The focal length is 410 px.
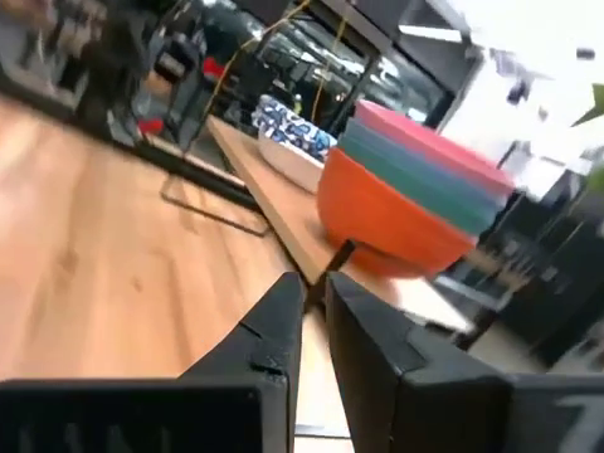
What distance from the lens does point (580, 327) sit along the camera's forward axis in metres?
3.52

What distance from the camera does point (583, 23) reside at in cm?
381.1

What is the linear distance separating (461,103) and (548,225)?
5.692 feet

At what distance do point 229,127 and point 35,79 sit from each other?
309 mm

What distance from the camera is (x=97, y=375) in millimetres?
263

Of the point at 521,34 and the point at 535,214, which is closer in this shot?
the point at 535,214

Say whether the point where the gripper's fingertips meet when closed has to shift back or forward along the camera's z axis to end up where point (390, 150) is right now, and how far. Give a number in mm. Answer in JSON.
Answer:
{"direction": "forward", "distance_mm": 189}

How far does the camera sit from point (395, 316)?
0.08m

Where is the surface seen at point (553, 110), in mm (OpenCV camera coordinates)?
(2552, -1186, 4271)

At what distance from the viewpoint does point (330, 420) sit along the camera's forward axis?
37.6 centimetres

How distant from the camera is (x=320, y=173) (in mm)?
489

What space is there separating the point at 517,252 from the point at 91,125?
3859 mm

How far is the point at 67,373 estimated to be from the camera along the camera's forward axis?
25.1 cm

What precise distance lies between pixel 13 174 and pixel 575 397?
46.8cm

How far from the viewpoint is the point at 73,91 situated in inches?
24.51

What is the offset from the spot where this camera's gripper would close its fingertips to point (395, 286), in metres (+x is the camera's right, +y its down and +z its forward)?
(0.075, 0.033, 0.248)

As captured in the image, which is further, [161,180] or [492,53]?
[492,53]

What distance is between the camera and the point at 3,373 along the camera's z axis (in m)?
0.23

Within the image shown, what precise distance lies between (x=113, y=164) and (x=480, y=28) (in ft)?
16.09

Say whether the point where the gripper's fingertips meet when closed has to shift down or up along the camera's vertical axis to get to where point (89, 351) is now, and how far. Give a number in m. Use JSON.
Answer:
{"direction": "down", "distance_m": 0.068}

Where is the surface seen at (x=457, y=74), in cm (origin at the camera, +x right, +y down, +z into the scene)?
(174.6, -170.9, 469.0)

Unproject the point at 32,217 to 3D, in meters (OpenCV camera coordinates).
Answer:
(-0.240, -0.008, 0.351)

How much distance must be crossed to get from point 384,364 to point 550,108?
506.3 cm

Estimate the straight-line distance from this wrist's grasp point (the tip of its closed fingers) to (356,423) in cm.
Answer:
3.5

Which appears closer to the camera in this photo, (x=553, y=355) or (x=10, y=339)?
(x=10, y=339)

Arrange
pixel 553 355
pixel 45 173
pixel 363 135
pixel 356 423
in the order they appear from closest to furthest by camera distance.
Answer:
pixel 356 423, pixel 363 135, pixel 45 173, pixel 553 355

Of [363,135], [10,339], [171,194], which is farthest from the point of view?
[171,194]
